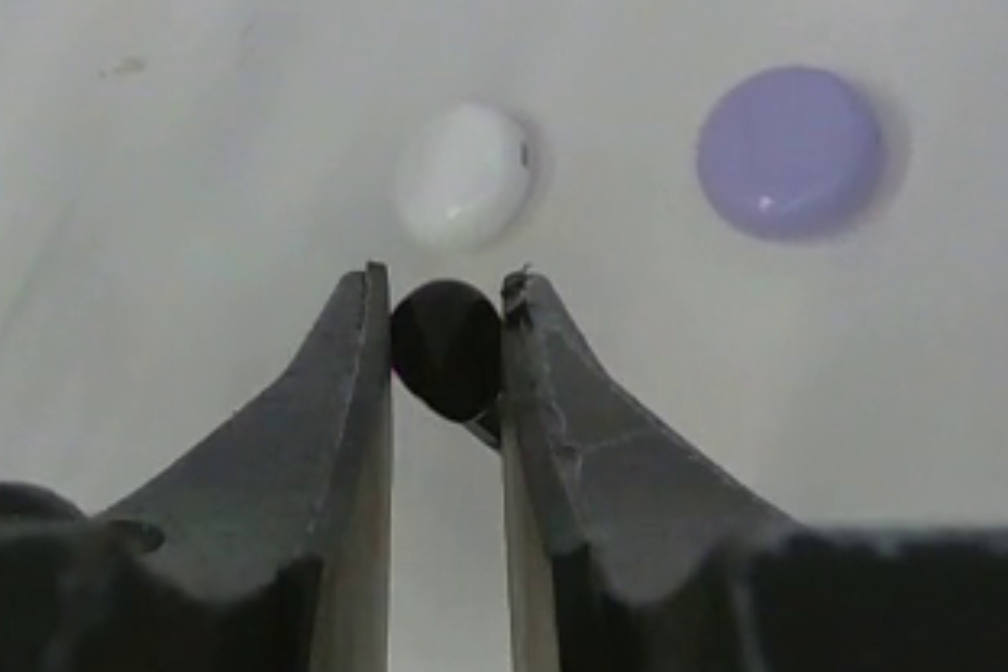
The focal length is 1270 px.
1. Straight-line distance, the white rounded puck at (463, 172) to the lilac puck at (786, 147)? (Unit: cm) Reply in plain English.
A straight line from the white rounded puck at (463, 172) to the lilac puck at (786, 147) would be 11.0 cm long.
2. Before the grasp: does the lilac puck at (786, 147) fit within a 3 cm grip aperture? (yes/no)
No.
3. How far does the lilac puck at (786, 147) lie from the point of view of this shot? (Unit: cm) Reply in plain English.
The distance between the lens and the lilac puck at (786, 147) is 33.3 cm.
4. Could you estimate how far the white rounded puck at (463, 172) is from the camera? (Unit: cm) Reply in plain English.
The estimated depth of the white rounded puck at (463, 172) from the camera is 40.1 cm.
